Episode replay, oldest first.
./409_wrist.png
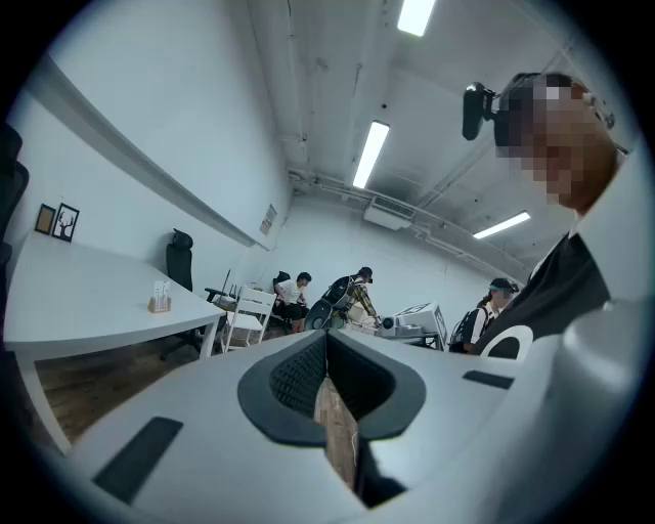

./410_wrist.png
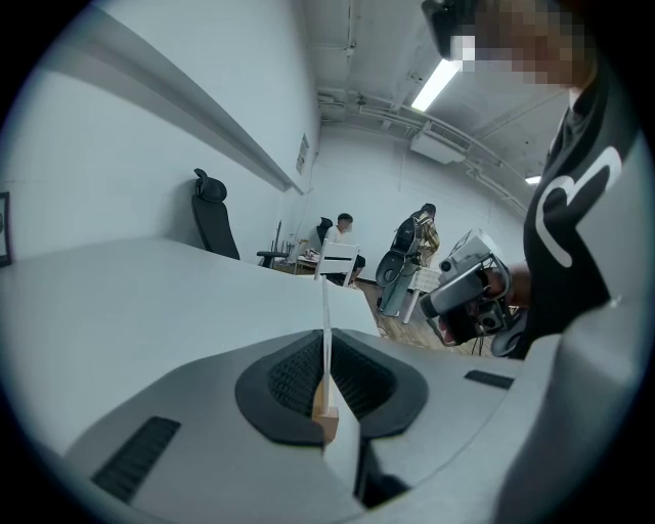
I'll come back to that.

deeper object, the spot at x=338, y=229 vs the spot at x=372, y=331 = the spot at x=338, y=229
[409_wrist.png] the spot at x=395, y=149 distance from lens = 192 cm
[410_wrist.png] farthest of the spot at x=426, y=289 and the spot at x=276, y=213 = the spot at x=276, y=213
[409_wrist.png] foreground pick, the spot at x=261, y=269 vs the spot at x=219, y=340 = the spot at x=219, y=340
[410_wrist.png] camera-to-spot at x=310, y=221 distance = 270 cm
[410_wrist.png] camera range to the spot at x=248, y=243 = 145 cm
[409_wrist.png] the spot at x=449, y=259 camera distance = 326 cm
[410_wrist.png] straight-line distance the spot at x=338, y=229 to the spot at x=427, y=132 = 212 cm
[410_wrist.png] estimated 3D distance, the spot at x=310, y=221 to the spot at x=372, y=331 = 257 cm
